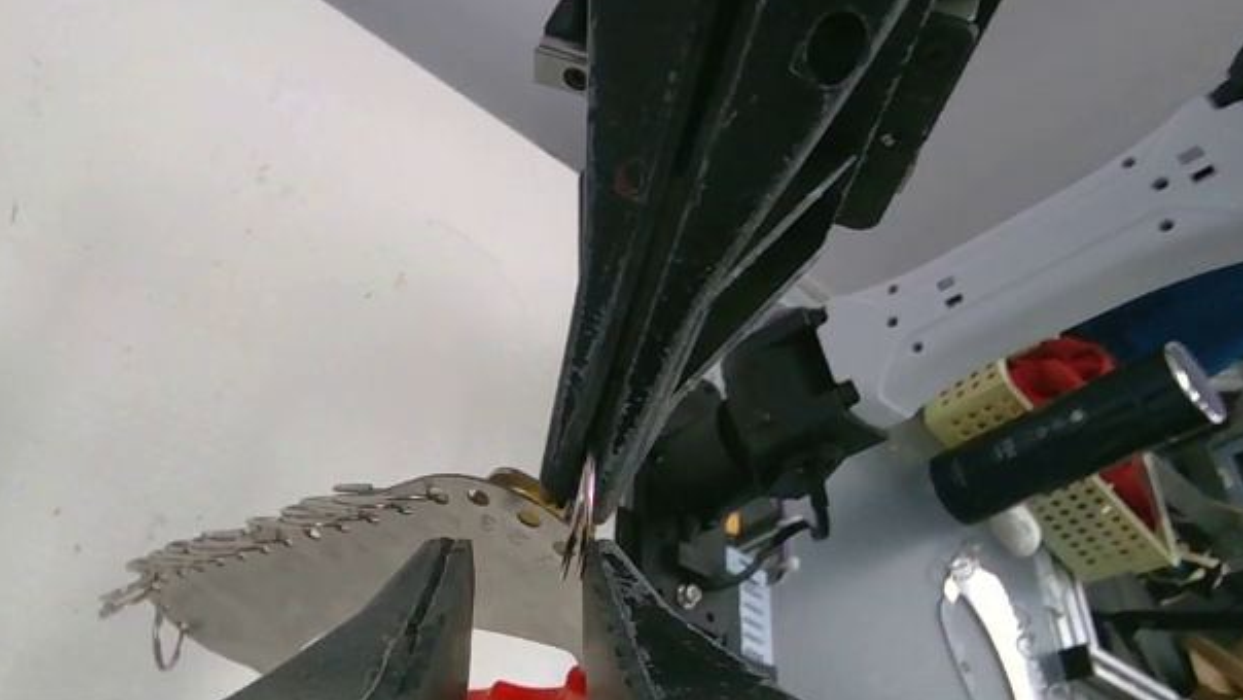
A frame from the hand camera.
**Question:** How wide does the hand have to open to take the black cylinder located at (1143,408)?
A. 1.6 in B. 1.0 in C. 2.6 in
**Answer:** C

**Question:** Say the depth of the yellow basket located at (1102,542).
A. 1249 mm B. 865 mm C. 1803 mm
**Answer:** B

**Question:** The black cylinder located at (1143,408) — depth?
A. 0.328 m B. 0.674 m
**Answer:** B

